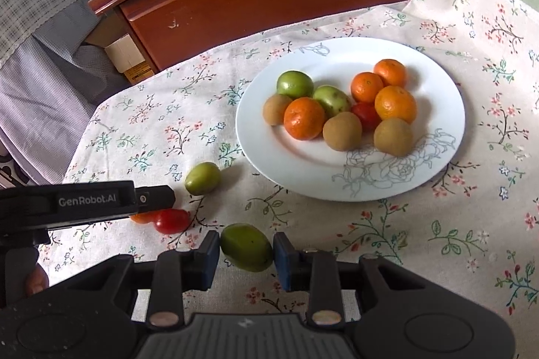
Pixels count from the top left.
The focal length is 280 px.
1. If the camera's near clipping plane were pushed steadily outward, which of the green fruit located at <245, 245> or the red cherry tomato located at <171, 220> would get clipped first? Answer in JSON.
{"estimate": "the green fruit"}
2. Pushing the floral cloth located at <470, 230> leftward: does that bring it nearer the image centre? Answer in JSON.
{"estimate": "yes"}
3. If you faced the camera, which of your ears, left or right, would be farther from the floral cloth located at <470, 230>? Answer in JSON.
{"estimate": "right"}
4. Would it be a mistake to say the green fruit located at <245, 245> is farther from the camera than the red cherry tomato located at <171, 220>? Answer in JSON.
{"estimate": "yes"}
